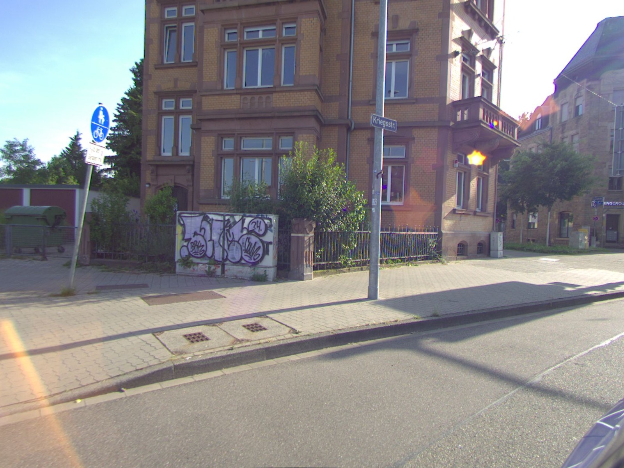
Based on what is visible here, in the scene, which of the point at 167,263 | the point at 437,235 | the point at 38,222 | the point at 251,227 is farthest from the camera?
the point at 437,235

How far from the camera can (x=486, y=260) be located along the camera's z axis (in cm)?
1438

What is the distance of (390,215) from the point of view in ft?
46.4

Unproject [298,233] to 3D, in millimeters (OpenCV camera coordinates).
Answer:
(-290, -2, 8485)

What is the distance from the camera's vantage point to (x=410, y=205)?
45.6 feet

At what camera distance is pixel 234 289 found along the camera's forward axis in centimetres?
701

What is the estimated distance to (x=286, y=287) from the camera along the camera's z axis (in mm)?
7453

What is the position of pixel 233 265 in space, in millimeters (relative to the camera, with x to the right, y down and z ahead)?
(-1723, 677, 8484)

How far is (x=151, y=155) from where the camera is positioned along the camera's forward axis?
16081 mm

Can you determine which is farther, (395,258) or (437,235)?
(437,235)

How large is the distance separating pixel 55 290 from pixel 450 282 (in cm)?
777

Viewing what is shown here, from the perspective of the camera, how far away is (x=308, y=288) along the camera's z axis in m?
7.47

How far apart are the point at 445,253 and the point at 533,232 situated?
3701 centimetres

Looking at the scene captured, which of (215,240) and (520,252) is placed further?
(520,252)

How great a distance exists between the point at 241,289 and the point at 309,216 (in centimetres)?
241

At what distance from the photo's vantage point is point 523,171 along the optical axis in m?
26.6

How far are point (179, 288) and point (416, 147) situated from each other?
10.0 meters

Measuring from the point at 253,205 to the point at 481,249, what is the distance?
10706 mm

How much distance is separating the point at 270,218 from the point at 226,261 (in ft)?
4.45

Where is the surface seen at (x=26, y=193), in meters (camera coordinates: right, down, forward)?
(-12.96, -1.76, 17.09)

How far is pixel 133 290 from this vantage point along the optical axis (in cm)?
655

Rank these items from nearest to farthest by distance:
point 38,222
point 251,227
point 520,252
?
point 251,227 → point 38,222 → point 520,252

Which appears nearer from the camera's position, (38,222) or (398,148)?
(38,222)
